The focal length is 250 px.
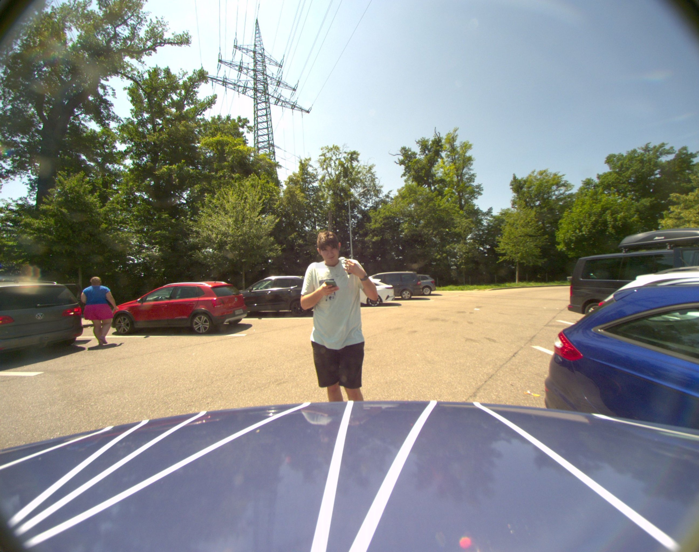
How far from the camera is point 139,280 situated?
18.9 m

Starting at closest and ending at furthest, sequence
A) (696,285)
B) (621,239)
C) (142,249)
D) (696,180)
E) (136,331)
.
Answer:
(696,285), (136,331), (696,180), (142,249), (621,239)

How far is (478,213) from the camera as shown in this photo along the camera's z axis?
114 feet

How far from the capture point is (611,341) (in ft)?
5.18

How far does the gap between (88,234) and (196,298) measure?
32.4 feet

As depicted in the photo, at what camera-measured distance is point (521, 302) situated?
12.9 m

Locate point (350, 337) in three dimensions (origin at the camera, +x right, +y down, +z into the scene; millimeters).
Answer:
(-1, 490, 2065)

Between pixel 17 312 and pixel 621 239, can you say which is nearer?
pixel 17 312

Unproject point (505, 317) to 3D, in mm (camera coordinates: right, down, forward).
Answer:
(5648, 1410, 8957)

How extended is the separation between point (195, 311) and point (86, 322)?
223 cm

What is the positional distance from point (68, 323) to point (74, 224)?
8.99 metres

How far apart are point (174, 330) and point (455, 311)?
10.0m

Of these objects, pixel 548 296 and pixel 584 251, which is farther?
pixel 584 251

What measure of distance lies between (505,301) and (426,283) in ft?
16.3

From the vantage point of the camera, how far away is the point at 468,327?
24.5 feet

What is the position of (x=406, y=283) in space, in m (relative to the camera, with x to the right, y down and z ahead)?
(3.29, 0.26, 14.47)

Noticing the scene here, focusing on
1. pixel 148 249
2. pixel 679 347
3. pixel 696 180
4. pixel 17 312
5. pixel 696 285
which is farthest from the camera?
pixel 148 249

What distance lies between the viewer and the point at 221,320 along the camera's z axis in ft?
22.7

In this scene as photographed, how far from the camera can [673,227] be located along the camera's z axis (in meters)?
15.2

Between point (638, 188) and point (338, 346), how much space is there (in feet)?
230

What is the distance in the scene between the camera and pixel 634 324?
1.48m

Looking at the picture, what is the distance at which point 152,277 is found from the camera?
19.7 m

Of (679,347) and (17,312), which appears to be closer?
(679,347)
